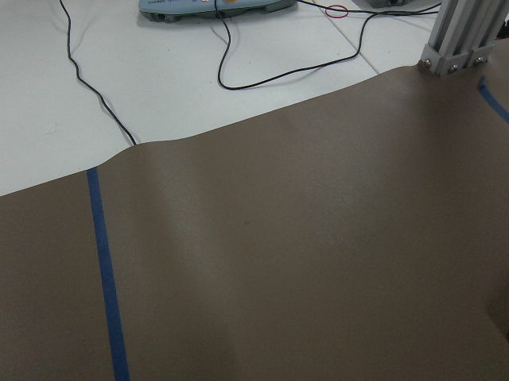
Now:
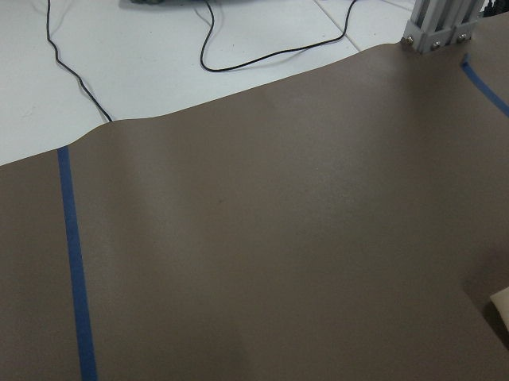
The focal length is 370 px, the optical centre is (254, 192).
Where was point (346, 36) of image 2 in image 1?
[360, 54]
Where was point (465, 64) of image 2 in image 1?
[482, 87]
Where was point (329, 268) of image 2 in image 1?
[354, 291]
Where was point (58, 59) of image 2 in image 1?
[79, 76]
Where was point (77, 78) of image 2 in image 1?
[98, 96]
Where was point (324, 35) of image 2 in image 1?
[338, 53]
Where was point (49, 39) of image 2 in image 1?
[70, 57]
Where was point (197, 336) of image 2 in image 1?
[228, 358]
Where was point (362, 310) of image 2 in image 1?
[388, 333]
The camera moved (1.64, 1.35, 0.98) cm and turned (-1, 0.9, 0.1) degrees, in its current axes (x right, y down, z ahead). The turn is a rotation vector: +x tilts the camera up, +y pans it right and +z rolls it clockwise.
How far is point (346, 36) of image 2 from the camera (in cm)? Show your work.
Match in image 1: (360, 54)
Lens distortion: small
Corrected for the turn = (360, 54) rotated by (1, -0.9, -0.1) degrees = (354, 47)
Disparity in y = 47 - 36 = 11 px
Pixels from centre = 47 - 192 = -145 px
Depth = (focal length × move down - pixels from centre × move ahead) / disparity = (370 × 1.35 - (-145) × 0.98) / 11 = (499.5 - (-142.1)) / 11 = 641.6 / 11 = 58.3 cm
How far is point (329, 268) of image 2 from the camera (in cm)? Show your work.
Match in image 1: (354, 291)
Lens distortion: small
Corrected for the turn = (354, 291) rotated by (1, -0.9, -0.1) degrees = (348, 284)
Disparity in x = 348 - 329 = 19 px
Pixels from centre = 348 - 254 = 94 px
Depth = (focal length × move right - pixels from centre × move ahead) / disparity = (370 × 1.64 - 94 × 0.98) / 19 = (606.8 - 92.12) / 19 = 514.68 / 19 = 27.1 cm
